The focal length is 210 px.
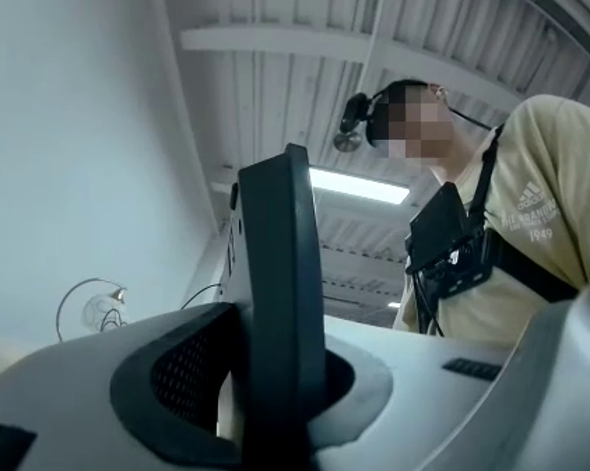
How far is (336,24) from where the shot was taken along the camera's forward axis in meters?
1.147

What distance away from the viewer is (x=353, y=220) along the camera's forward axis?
328.2 centimetres

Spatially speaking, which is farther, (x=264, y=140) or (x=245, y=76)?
(x=264, y=140)

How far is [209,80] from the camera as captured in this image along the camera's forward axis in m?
1.625

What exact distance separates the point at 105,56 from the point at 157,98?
590 mm

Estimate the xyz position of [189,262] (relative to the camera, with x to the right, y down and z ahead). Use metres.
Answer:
(-1.438, 0.410, 2.713)

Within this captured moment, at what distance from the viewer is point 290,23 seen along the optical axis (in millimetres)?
1160

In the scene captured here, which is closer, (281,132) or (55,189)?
(55,189)

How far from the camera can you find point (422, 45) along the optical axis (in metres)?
1.181

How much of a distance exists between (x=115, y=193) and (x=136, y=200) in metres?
0.244

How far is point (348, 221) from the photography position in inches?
131.23

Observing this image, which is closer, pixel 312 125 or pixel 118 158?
pixel 118 158

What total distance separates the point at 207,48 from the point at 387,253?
13.713ft

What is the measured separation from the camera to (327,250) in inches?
163.47

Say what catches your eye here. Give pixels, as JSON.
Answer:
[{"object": "keyboard", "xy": [278, 260]}]

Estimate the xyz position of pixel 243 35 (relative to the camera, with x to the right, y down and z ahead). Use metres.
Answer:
(-0.294, -1.382, 1.038)

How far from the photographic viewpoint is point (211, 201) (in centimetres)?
281.9

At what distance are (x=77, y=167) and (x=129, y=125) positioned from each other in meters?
0.498
